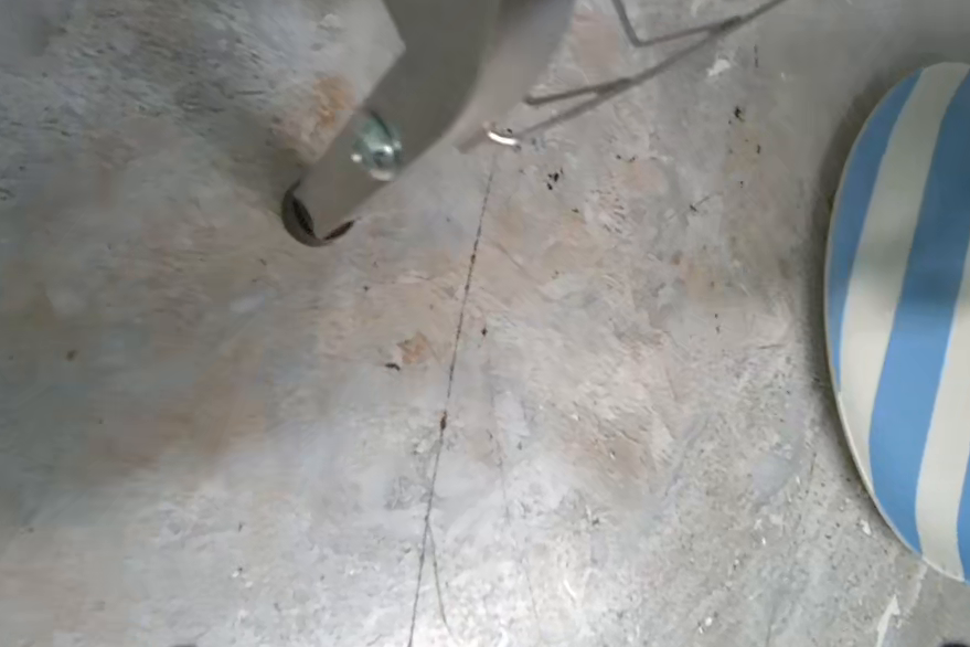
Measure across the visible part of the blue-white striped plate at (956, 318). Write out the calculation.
Actual span ~ 20.5 cm
Edge pixels: (965, 64), (965, 582)
Span in the image = 582 - 64 = 518 px
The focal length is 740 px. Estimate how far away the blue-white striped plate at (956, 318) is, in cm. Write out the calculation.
Distance from the camera = focal length * actual span / span in the image = 740 * 20.5 / 518 = 29.3 cm
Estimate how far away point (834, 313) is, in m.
0.275
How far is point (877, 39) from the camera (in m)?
0.308
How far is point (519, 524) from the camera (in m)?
0.206
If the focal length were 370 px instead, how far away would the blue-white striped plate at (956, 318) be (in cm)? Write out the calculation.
Distance from the camera = focal length * actual span / span in the image = 370 * 20.5 / 518 = 14.6 cm
